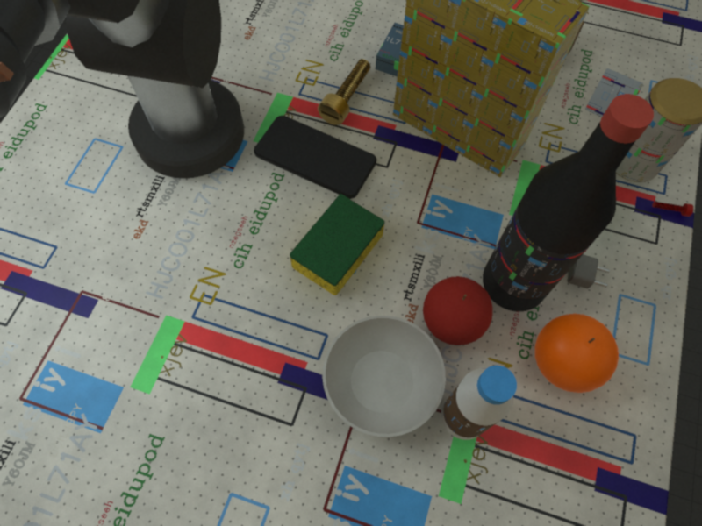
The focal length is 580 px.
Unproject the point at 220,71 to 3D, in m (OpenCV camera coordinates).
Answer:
(-0.181, -0.267, 0.804)

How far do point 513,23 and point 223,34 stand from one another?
0.46 m

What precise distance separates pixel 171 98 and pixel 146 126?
0.10 meters

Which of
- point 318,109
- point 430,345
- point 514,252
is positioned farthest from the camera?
point 318,109

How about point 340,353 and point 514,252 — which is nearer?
point 514,252

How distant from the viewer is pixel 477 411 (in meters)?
0.50

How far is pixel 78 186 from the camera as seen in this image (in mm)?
722

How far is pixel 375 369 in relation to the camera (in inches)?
24.57

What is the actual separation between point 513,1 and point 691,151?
368 millimetres

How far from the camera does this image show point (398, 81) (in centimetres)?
71.4

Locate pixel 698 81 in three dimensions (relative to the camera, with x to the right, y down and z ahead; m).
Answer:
(0.485, -0.255, 0.808)

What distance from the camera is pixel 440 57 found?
64.0cm

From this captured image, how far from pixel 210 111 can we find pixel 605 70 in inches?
21.58

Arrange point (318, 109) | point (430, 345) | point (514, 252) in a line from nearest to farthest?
point (514, 252) < point (430, 345) < point (318, 109)

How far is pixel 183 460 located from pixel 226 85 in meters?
0.49

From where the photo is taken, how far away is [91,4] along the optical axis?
401mm

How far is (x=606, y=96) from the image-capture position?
2.601ft

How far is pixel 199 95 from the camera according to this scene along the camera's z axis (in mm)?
661

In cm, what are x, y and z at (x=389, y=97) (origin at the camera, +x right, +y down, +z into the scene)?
(5.2, -22.6, 78.8)

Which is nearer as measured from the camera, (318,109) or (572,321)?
(572,321)

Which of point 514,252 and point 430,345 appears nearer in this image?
point 514,252

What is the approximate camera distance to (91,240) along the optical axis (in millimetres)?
690

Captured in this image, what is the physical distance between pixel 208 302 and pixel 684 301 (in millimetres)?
547
